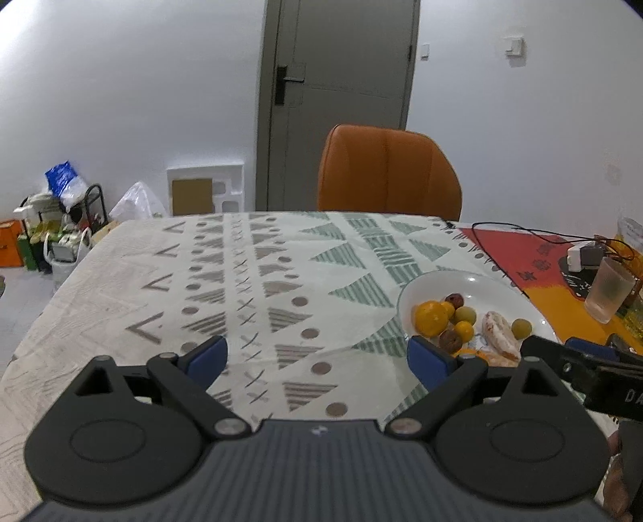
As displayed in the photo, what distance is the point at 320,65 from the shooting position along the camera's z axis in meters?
1.354

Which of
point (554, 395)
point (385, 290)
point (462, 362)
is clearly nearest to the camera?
point (554, 395)

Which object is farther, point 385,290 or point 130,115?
point 130,115

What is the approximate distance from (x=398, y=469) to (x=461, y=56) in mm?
1558

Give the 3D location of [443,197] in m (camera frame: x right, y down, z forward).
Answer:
(0.378, -0.213, 0.831)

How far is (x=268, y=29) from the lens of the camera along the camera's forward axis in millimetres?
1186

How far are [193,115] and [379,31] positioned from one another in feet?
3.785

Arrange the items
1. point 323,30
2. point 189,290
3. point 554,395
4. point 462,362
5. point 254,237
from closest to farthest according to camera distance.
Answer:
1. point 554,395
2. point 462,362
3. point 189,290
4. point 254,237
5. point 323,30

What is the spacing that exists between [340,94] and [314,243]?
1377 millimetres

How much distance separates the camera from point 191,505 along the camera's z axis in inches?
1.36

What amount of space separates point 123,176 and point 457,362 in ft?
6.183

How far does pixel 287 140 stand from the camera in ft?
5.107

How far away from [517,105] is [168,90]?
64.81 inches

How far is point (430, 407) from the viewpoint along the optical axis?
6.7cm

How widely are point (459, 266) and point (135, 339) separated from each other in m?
0.458

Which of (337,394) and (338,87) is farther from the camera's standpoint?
(338,87)

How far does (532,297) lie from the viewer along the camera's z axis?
398 mm

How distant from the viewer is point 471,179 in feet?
3.770

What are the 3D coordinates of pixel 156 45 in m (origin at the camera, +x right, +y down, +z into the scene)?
(-0.870, -1.192, 1.082)

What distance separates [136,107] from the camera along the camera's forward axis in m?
1.244

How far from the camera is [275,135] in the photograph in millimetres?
1529

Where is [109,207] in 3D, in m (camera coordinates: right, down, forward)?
(-1.299, -0.377, 1.493)

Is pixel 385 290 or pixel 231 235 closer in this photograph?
pixel 385 290
